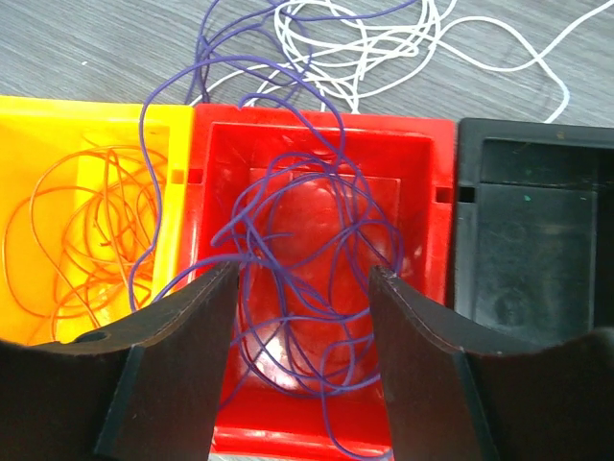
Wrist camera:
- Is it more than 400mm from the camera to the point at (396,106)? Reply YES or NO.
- NO
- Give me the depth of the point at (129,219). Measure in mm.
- around 247mm
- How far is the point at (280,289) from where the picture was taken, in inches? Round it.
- around 9in
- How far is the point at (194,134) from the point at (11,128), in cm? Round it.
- around 10cm
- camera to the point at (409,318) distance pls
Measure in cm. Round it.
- around 9cm
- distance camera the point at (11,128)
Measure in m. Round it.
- around 0.19m
